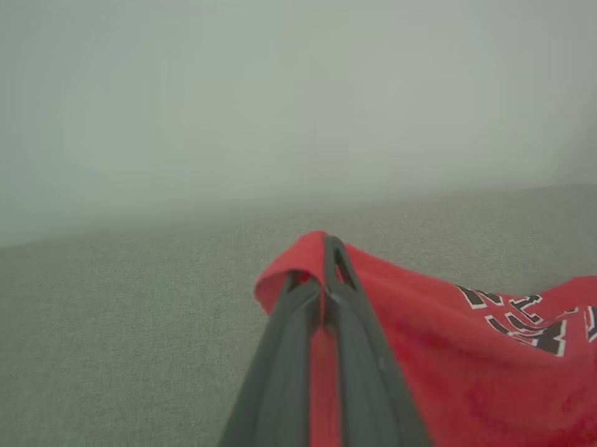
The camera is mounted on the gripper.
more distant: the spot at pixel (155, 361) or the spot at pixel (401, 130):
The spot at pixel (401, 130)
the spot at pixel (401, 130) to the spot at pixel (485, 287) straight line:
316 mm
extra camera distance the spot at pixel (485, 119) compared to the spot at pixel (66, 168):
93 mm
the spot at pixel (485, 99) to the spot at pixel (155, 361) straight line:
611 mm
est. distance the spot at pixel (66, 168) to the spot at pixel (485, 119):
696 mm
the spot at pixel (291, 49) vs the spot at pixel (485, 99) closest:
The spot at pixel (291, 49)
